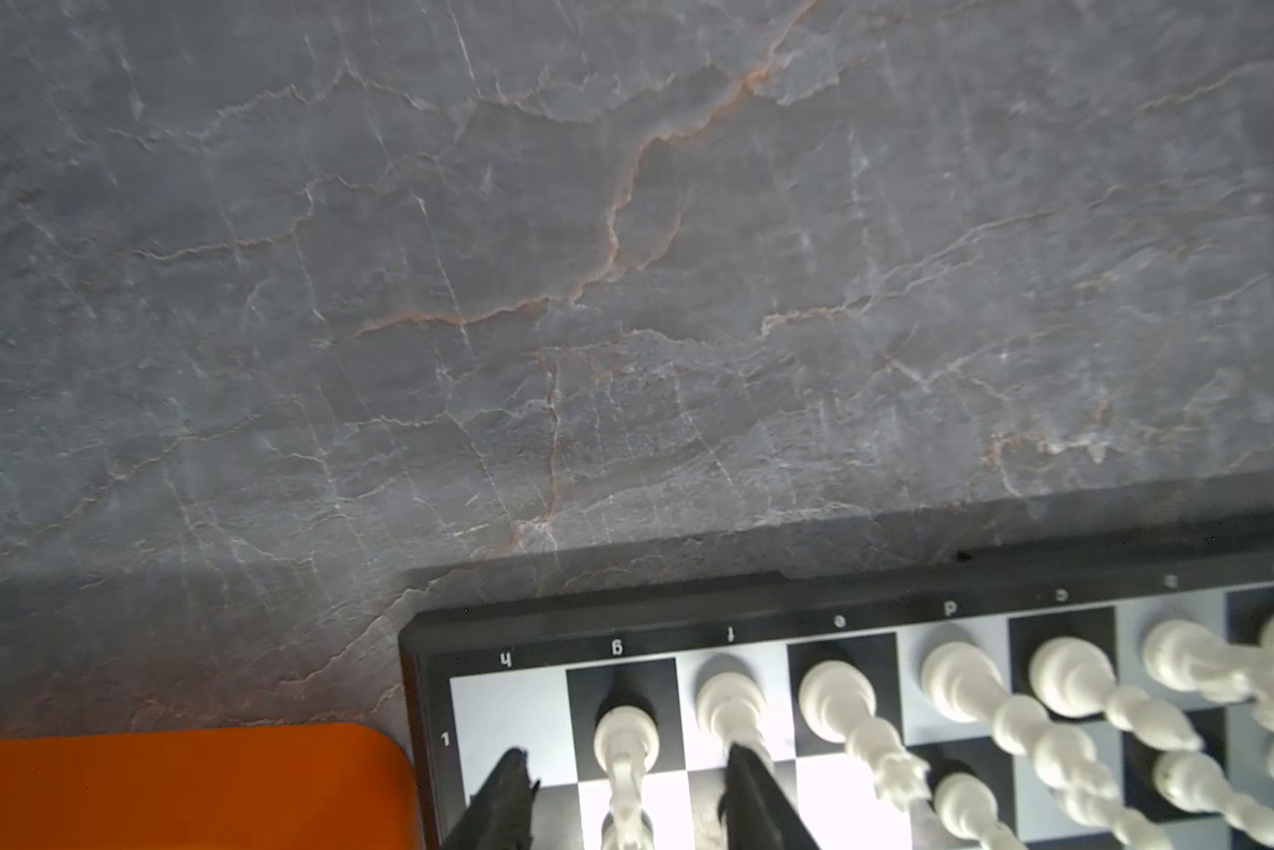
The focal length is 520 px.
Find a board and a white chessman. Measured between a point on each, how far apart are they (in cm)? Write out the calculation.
Board: pixel (514, 674), depth ≈ 14.6 cm
White chessman: pixel (835, 696), depth ≈ 13.7 cm
Difference in the image plane ≈ 8.6 cm
Depth difference = 14.6 − 13.7 = 0.9 cm
Straight-line distance = √(difference in the image plane² + depth difference²) = √(8.6² + 0.9²) = 8.6 cm
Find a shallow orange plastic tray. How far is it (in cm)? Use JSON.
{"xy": [235, 829], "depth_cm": 12.0}
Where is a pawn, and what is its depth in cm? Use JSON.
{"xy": [964, 803], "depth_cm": 14.3}
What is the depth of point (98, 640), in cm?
16.2
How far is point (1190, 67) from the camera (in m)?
0.15
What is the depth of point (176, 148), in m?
0.15
